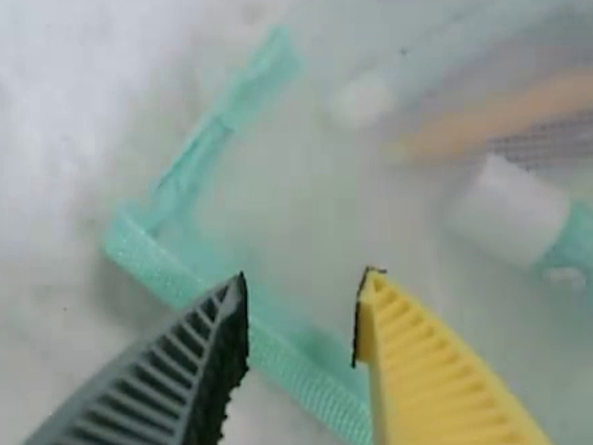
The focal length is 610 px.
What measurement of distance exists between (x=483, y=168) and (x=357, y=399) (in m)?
0.07

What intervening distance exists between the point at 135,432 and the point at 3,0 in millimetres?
120

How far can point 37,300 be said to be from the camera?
0.512ft

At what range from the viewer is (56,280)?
0.512ft

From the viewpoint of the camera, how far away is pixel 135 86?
156 mm

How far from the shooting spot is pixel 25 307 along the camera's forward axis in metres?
0.16

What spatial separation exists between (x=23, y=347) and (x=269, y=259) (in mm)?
66

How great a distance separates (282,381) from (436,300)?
43 millimetres

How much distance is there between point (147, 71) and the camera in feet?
0.51

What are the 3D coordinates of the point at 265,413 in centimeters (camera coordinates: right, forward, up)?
(-0.8, 15.5, -4.7)

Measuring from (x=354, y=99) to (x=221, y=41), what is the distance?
1.47 inches

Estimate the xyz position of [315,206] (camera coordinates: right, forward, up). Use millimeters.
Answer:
(5, 157, 4)

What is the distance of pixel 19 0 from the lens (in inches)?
6.09

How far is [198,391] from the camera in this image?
0.10 metres

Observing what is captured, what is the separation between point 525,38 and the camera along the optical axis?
0.15 metres

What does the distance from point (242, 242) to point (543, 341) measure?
76 millimetres

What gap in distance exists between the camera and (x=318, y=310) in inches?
6.17

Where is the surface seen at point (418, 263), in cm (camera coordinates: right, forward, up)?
(3.1, 15.5, -1.0)
